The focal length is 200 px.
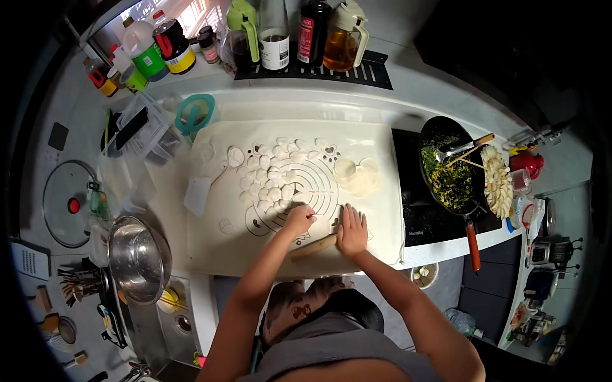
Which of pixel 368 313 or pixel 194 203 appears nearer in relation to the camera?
pixel 368 313

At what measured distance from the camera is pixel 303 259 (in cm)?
54.5

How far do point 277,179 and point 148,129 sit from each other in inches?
18.94

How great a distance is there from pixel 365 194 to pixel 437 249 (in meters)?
0.38

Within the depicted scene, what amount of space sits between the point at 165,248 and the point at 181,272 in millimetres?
104

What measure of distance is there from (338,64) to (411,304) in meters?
0.58

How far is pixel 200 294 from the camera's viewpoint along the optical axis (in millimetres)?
508

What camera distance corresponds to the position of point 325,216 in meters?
0.59

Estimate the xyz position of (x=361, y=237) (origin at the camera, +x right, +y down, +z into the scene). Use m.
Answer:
(0.158, 0.128, 0.534)

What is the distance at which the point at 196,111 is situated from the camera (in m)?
0.53

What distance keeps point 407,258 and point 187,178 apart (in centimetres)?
78.4

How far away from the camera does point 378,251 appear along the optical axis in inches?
22.89

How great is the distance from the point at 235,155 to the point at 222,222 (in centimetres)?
20.6

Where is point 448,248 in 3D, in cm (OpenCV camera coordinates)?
(57.4, 22.4, 61.5)

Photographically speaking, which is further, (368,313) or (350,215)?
(350,215)

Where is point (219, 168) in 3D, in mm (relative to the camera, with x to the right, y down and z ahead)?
(-275, -78, 581)

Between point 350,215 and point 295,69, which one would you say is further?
point 350,215

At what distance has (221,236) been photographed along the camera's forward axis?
1.797 ft

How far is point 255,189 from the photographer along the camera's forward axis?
22.72 inches

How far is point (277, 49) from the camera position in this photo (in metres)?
0.33

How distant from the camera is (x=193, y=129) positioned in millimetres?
524
